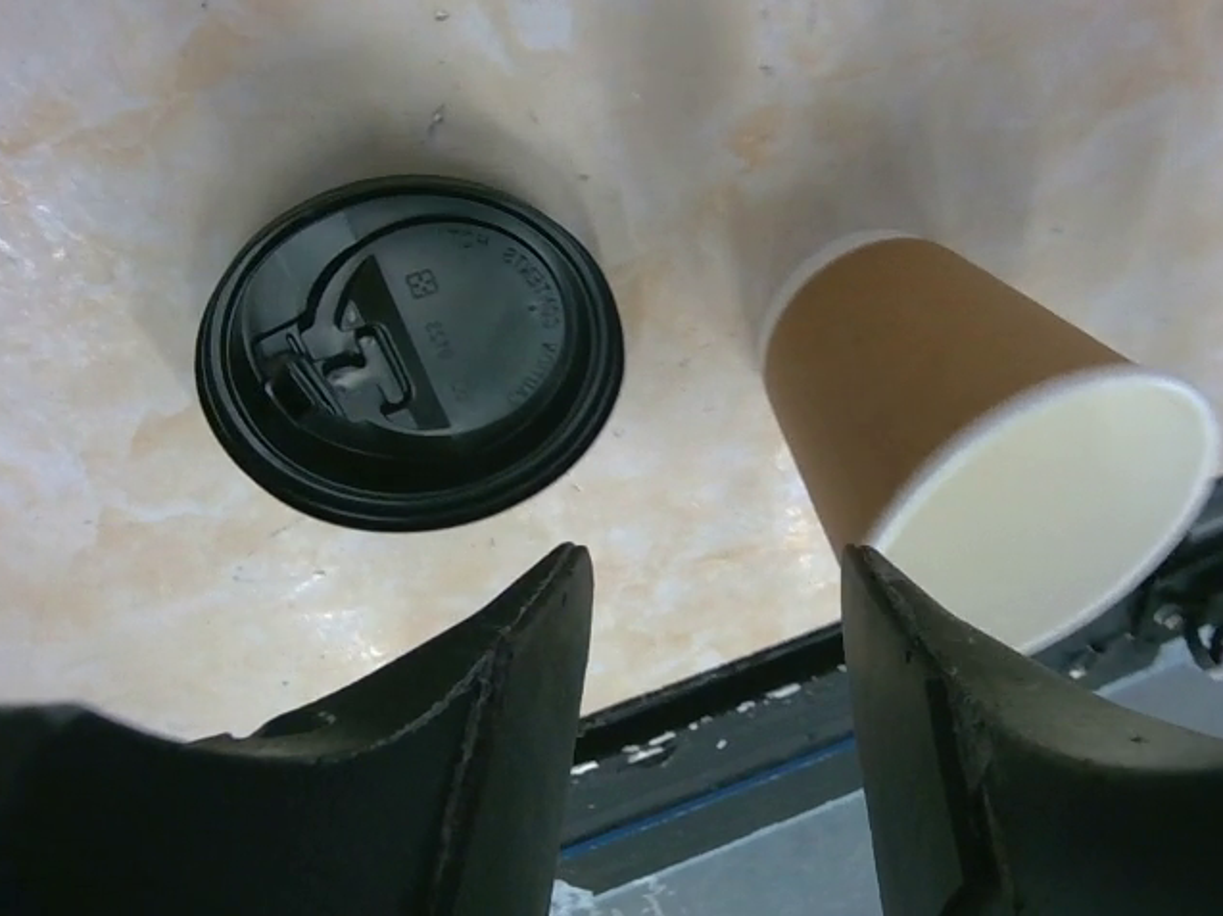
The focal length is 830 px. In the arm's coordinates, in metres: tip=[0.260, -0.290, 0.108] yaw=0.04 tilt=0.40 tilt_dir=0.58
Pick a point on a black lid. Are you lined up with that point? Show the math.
Black lid: at (409, 337)
Going straight down, the gripper lands at: (607, 356)
Gap right in the image ≈ -0.045 m
Gap up in the image ≈ 0.010 m
Image right, in the arm's axes = (cos(yaw), sin(yaw)) = (cos(0.04), sin(0.04)) = (0.999, 0.040)
Image up, in the arm's axes = (-sin(yaw), cos(yaw)) = (-0.040, 0.999)
Move = gap right × image right + gap up × image up = -0.045 × (0.999, 0.040) + 0.010 × (-0.040, 0.999) = (-0.045, 0.008) m
New position = tip + move = (0.260, -0.290) + (-0.045, 0.008) = (0.215, -0.282) m
Length of the move = √((-0.045)² + 0.008²) = 0.046 m
Lined up (within 0.02 m)? 0.046 ≥ 0.02, so no
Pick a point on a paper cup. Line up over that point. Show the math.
Paper cup: at (1008, 456)
Going straight down, the gripper lands at: (607, 356)
Gap right in the image ≈ 0.059 m
Gap up in the image ≈ 0.012 m (measured in the arm's xy plane; from this camera angle, the point appears below the landing spot)
Image right, in the arm's axes = (cos(yaw), sin(yaw)) = (cos(0.04), sin(0.04)) = (0.999, 0.040)
Image up, in the arm's axes = (-sin(yaw), cos(yaw)) = (-0.040, 0.999)
Move = gap right × image right + gap up × image up = 0.059 × (0.999, 0.040) + 0.012 × (-0.040, 0.999) = (0.058, 0.014) m
New position = tip + move = (0.260, -0.290) + (0.058, 0.014) = (0.318, -0.276) m
Length of the move = √(0.058² + 0.014²) = 0.060 m
Already lined up (within 0.02 m)? 0.060 ≥ 0.02, so no
